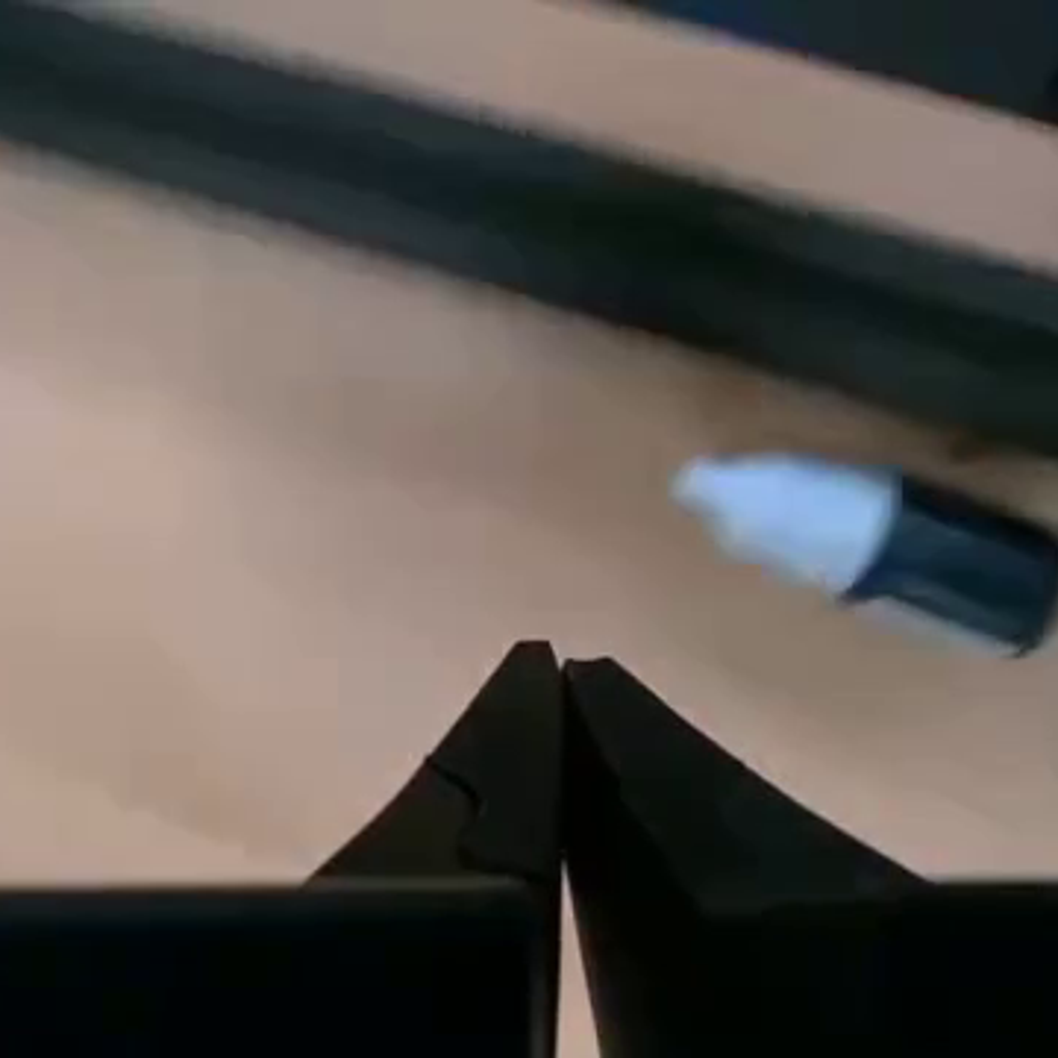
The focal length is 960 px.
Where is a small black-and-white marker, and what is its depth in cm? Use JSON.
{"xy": [877, 551], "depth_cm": 11.9}
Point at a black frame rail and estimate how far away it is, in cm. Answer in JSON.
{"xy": [718, 251], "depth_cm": 11.6}
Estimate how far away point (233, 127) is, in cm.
12.5
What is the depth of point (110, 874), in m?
0.171
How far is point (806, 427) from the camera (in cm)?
13.1
